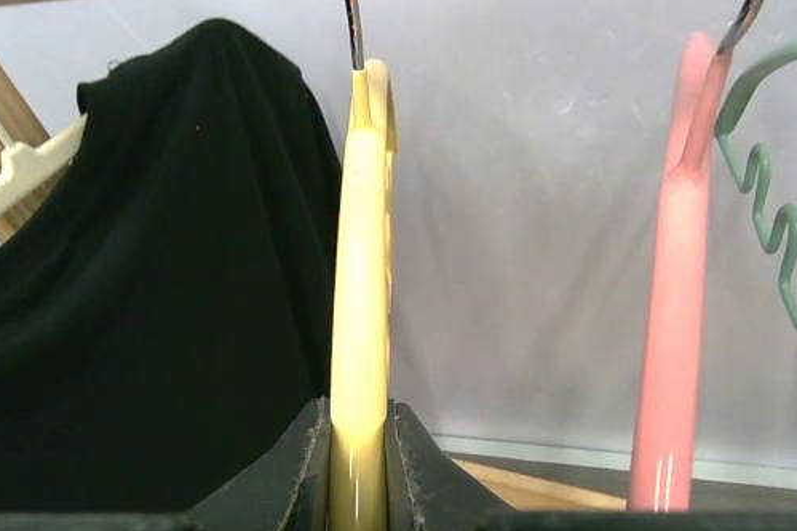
### In a top-bottom mirrored copy of this photo, which side shows the hook located at (3, 136), right or left?
Left.

### To drag the hook located at (3, 136) toward the middle of the image, which side of it do you hold, left or right?
Right.

